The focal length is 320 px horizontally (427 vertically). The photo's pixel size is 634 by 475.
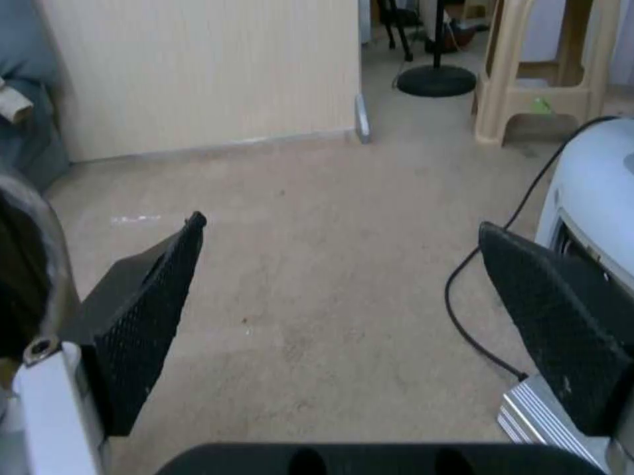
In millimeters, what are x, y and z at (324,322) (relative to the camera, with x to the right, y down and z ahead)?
(15, 122, 628)

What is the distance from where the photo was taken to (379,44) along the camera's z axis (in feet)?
8.396

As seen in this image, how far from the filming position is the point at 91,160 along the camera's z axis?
1.316 meters

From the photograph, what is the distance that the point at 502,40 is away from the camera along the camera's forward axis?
1031 millimetres

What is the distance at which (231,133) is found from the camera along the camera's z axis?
4.270 feet

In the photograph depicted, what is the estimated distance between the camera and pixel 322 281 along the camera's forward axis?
71.0 cm

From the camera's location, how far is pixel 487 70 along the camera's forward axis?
1.196 m

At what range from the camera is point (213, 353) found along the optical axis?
1.969 ft

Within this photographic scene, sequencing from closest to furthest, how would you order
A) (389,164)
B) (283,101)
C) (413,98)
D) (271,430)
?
(271,430)
(389,164)
(283,101)
(413,98)

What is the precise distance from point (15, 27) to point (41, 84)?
13.7 cm

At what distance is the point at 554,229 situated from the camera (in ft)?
1.764

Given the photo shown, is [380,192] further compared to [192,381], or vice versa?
[380,192]

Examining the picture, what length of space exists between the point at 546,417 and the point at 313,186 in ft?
2.419

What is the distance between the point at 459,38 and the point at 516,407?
2.119m

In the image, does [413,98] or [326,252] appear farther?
[413,98]

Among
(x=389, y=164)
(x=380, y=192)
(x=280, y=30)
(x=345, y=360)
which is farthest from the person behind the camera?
(x=280, y=30)

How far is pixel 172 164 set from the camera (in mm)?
1227

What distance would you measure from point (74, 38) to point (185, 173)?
52.7 cm

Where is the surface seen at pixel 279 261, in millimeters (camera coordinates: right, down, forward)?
(-89, 42, 773)

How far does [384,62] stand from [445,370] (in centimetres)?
188.8

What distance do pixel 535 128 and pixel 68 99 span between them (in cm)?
174.5

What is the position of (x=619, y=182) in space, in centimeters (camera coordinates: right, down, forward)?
(41.9, -5.8, 44.3)
